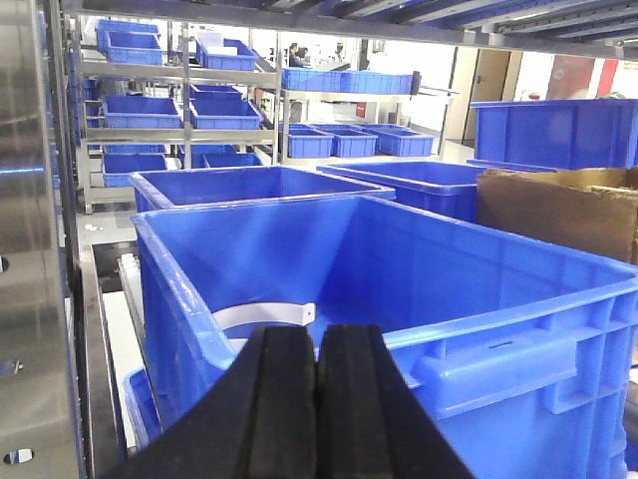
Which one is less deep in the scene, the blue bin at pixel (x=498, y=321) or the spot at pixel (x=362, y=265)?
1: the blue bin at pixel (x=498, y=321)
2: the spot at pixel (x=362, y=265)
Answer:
1
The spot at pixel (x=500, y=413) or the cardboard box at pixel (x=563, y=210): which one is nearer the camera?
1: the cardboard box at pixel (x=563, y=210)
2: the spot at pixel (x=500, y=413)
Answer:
2
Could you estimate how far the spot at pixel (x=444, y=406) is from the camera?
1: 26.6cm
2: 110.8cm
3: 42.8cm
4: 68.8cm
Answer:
1
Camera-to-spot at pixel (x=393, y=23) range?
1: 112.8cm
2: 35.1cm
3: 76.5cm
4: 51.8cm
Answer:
1
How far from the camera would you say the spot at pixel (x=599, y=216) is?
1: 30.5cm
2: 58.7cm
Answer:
2
